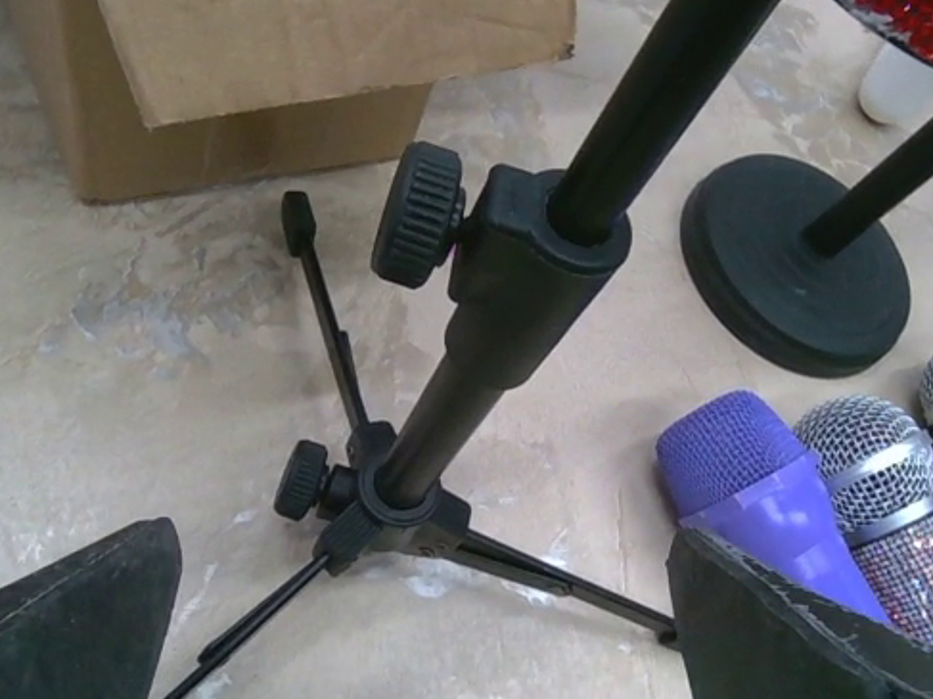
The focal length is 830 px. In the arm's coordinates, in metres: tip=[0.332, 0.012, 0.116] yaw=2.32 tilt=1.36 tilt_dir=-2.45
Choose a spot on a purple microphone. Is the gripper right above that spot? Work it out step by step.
Purple microphone: pixel (748, 493)
Spot straight below the gripper: (335, 666)
Offset right in the picture ≈ 0.116 m
Offset up in the picture ≈ 0.050 m
Picture right, in the arm's axes = (cos(yaw), sin(yaw)) = (cos(2.32), sin(2.32)) = (-0.681, 0.732)
Picture up, in the arm's axes = (-sin(yaw), cos(yaw)) = (-0.732, -0.681)
Move = offset right * picture right + offset up * picture up = 0.116 * (-0.681, 0.732) + 0.050 * (-0.732, -0.681) = (-0.116, 0.051) m
Goal = tip + move = (0.332, 0.012) + (-0.116, 0.051) = (0.216, 0.063) m
Length of the move = sqrt((-0.116)^2 + 0.051^2) = 0.127 m
Lined up (within 0.02 m)? 0.127 >= 0.02, so no
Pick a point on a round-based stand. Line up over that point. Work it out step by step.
Round-based stand: pixel (815, 309)
Spot straight below the gripper: (335, 666)
Offset right in the picture ≈ 0.183 m
Offset up in the picture ≈ 0.152 m
Picture right, in the arm's axes = (cos(yaw), sin(yaw)) = (cos(2.32), sin(2.32)) = (-0.681, 0.732)
Picture up, in the arm's axes = (-sin(yaw), cos(yaw)) = (-0.732, -0.681)
Move = offset right * picture right + offset up * picture up = 0.183 * (-0.681, 0.732) + 0.152 * (-0.732, -0.681) = (-0.236, 0.030) m
Goal = tip + move = (0.332, 0.012) + (-0.236, 0.030) = (0.096, 0.042) m
Length of the move = sqrt((-0.236)^2 + 0.030^2) = 0.238 m
Lined up to begin with (within 0.02 m)? 0.238 >= 0.02, so no
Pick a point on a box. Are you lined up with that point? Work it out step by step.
Box: pixel (234, 62)
Spot straight below the gripper: (335, 666)
Offset right in the picture ≈ -0.048 m
Offset up in the picture ≈ 0.106 m
Picture right, in the arm's axes = (cos(yaw), sin(yaw)) = (cos(2.32), sin(2.32)) = (-0.681, 0.732)
Picture up, in the arm's axes = (-sin(yaw), cos(yaw)) = (-0.732, -0.681)
Move = offset right * picture right + offset up * picture up = -0.048 * (-0.681, 0.732) + 0.106 * (-0.732, -0.681) = (-0.045, -0.107) m
Goal = tip + move = (0.332, 0.012) + (-0.045, -0.107) = (0.287, -0.095) m
Length of the move = sqrt((-0.045)^2 + (-0.107)^2) = 0.116 m
Lined up (within 0.02 m)? 0.116 >= 0.02, so no
